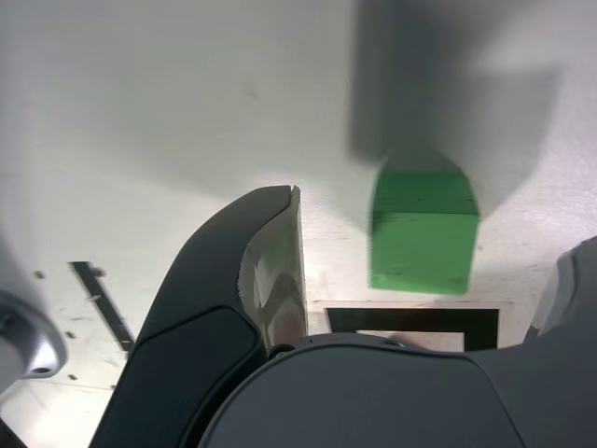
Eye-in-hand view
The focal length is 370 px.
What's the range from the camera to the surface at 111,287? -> 27.5 cm.
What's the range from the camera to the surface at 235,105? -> 17.8 cm.
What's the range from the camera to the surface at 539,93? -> 14.3 cm.
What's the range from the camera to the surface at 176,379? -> 6.2 cm.
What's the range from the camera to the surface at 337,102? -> 16.5 cm.
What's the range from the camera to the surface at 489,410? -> 5.0 cm.
